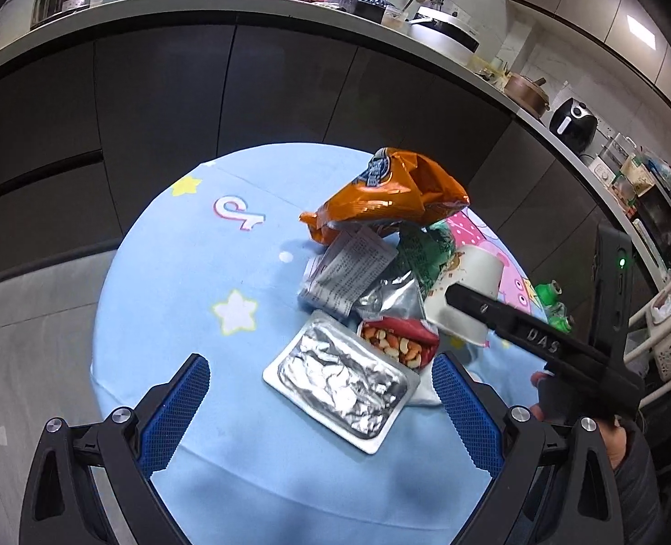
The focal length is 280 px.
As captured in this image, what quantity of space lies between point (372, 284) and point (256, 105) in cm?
66.5

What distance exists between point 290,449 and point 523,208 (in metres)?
1.523

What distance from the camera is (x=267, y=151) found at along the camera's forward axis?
0.357m

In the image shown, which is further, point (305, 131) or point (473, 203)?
point (473, 203)

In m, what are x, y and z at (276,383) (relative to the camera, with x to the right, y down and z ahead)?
(-0.041, 0.077, 0.181)

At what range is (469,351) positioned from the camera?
0.855 feet

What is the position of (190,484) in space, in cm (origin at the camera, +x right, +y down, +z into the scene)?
(-9.0, 13.3, 12.0)

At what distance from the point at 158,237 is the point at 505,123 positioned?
1.570 m

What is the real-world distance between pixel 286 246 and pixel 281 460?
0.187m

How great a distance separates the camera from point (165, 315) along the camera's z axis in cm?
18.5

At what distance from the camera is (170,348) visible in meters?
0.172

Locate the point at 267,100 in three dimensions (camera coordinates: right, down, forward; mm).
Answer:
(-178, -466, 637)

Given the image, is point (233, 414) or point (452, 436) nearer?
point (233, 414)

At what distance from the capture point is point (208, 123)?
610 mm

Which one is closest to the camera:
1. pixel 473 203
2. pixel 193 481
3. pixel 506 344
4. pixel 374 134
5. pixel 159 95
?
pixel 193 481

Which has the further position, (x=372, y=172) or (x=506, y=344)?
(x=506, y=344)

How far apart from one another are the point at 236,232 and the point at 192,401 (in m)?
0.192

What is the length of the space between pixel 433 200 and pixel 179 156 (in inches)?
28.39

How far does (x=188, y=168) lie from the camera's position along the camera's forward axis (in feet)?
2.257

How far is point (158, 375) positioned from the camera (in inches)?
6.17

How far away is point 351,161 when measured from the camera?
406mm

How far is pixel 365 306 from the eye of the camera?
21.0 centimetres

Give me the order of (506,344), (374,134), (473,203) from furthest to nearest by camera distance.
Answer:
(473,203) > (374,134) > (506,344)
